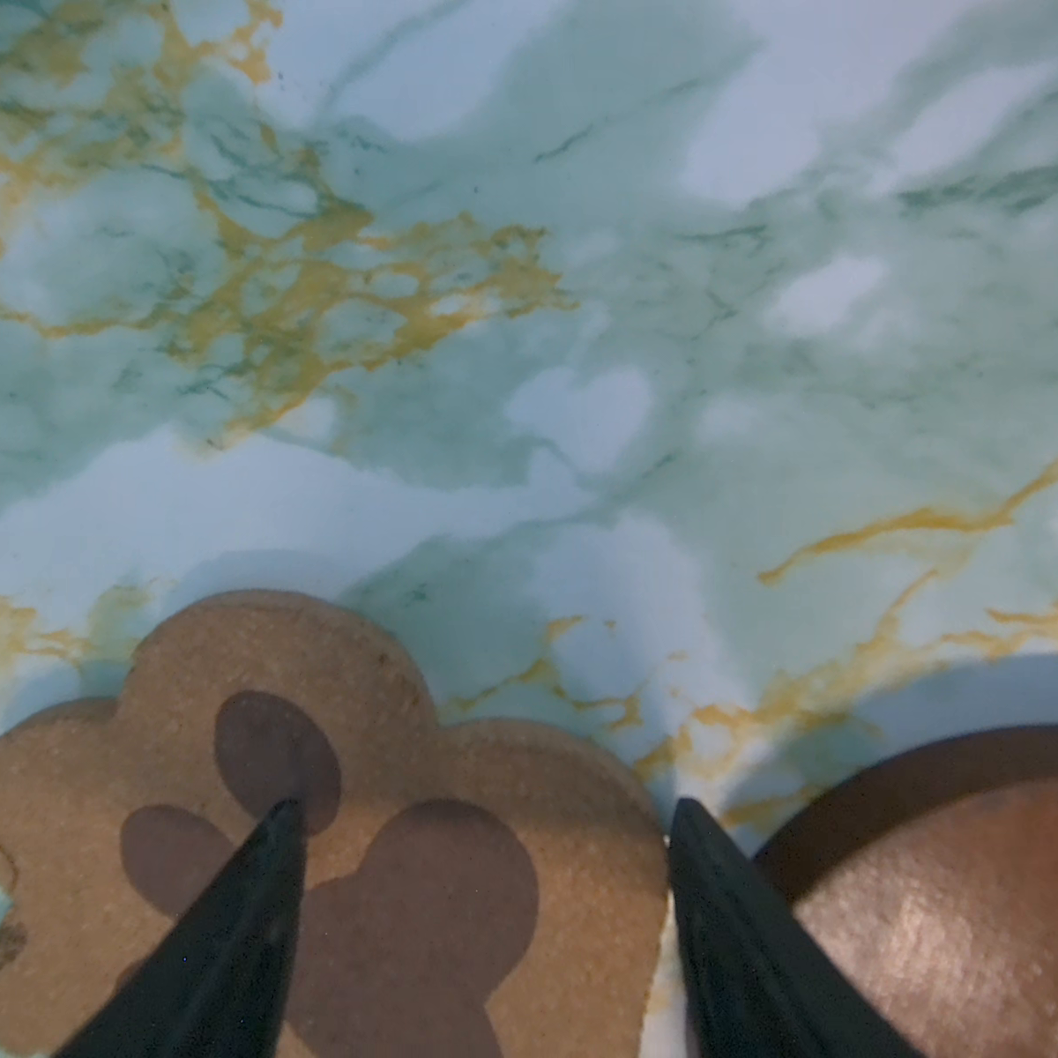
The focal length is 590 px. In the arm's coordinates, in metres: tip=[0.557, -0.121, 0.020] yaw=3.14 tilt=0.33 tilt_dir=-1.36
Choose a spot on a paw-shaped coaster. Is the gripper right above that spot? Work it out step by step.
Paw-shaped coaster: pixel (426, 897)
Going straight down, the gripper lands at: (478, 826)
Offset right in the picture ≈ -0.009 m
Offset up in the picture ≈ -0.013 m
Picture right, in the arm's axes = (cos(yaw), sin(yaw)) = (cos(3.14), sin(3.14)) = (-1.000, 0.002)
Picture up, in the arm's axes = (-sin(yaw), cos(yaw)) = (-0.002, -1.000)
Move = offset right · picture right + offset up · picture up = -0.009 · (-1.000, 0.002) + (-0.013) · (-0.002, -1.000) = (0.009, 0.013) m
Target = tip + move = (0.557, -0.121) + (0.009, 0.013) = (0.566, -0.108) m
Distance to move = √(0.009² + 0.013²) = 0.016 m
Lined up (within 0.02 m)? 0.016 < 0.02, so yes
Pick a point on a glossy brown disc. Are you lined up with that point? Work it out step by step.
Glossy brown disc: pixel (1030, 897)
Going straight down, the gripper lands at: (478, 826)
Offset right in the picture ≈ 0.079 m
Offset up in the picture ≈ -0.002 m
Picture right, in the arm's axes = (cos(yaw), sin(yaw)) = (cos(3.14), sin(3.14)) = (-1.000, 0.002)
Picture up, in the arm's axes = (-sin(yaw), cos(yaw)) = (-0.002, -1.000)
Move = offset right · picture right + offset up · picture up = 0.079 · (-1.000, 0.002) + (-0.002) · (-0.002, -1.000) = (-0.079, 0.002) m
Target = tip + move = (0.557, -0.121) + (-0.079, 0.002) = (0.478, -0.119) m
Distance to move = √((-0.079)² + 0.002²) = 0.079 m
Lined up (within 0.02 m)? 0.079 ≥ 0.02, so no
